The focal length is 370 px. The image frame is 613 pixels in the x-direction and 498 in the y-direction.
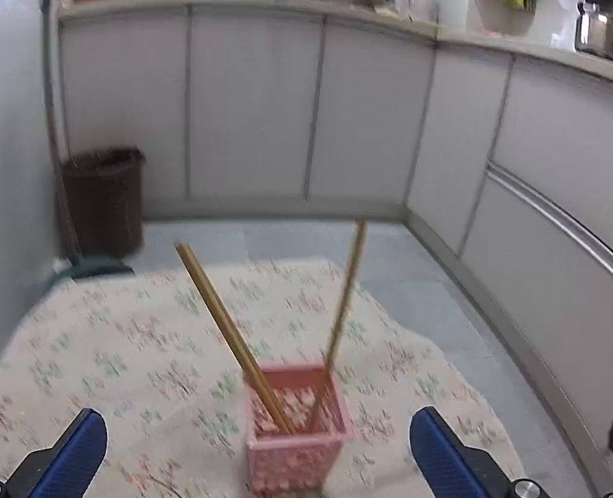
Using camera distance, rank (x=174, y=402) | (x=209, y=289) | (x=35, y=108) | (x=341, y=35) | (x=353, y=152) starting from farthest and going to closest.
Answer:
(x=353, y=152), (x=341, y=35), (x=35, y=108), (x=174, y=402), (x=209, y=289)

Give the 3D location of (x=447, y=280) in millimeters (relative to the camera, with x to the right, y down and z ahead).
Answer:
(464, 90, 1167)

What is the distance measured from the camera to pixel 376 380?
420mm

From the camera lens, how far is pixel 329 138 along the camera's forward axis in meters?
1.23

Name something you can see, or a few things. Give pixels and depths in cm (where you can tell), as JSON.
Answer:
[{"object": "flowered tablecloth", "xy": [116, 373], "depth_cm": 36.0}, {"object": "dark waste bin", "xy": [107, 198], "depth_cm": 88.1}, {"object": "pink mesh basket", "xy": [296, 446]}]

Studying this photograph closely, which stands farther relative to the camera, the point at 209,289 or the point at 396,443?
the point at 396,443

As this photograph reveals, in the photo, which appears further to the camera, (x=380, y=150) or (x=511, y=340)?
(x=380, y=150)

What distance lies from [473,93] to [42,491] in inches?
47.93

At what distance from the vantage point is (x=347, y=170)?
1.31 metres

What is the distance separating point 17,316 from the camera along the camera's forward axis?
65.5 centimetres

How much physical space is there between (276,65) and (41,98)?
690 mm

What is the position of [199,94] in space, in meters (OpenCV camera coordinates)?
(-0.310, -0.485, 1.048)

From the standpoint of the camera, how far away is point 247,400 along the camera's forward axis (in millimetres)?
257

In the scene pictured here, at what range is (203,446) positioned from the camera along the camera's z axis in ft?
1.02

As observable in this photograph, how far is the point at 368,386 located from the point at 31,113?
97.9 centimetres

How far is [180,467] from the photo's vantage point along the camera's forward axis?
0.940 feet

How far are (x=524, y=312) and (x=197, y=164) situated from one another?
3.458ft

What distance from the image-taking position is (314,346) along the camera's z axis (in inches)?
17.45
